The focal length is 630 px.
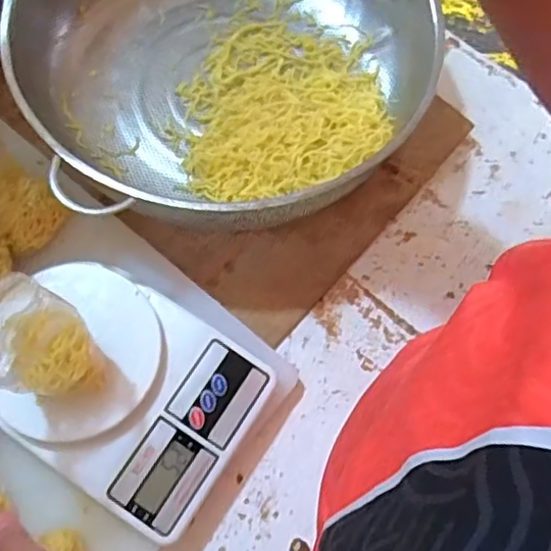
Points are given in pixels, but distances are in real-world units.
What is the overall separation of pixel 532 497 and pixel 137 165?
1.564 ft

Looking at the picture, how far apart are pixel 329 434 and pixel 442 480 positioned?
30.0 cm

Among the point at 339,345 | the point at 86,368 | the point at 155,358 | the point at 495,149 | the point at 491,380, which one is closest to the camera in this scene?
the point at 491,380

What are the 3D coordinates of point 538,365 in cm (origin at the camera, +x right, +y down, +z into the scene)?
(9.6, 3.3, 23.6)

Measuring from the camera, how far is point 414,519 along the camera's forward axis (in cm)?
23.7

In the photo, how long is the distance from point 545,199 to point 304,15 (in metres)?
0.31

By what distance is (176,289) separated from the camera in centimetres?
53.9

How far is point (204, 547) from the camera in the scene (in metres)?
0.50

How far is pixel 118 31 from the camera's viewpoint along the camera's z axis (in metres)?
0.64

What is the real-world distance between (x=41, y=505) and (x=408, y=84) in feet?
1.63

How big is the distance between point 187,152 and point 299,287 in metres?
0.17

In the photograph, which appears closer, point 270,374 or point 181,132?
point 270,374

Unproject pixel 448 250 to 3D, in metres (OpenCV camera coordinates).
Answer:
(0.162, -0.024, 0.602)

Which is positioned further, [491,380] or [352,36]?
[352,36]

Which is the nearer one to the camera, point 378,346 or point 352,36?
point 378,346

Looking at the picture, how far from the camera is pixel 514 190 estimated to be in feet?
2.05

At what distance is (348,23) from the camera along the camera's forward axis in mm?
654

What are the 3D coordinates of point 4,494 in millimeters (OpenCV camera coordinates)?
(-207, 167, 484)

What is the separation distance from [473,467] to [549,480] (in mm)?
30

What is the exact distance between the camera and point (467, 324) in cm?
33.8

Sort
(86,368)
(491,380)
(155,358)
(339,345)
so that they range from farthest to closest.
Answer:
(339,345), (155,358), (86,368), (491,380)

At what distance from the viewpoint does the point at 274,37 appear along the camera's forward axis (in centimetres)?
65.4

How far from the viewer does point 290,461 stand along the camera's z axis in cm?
52.8
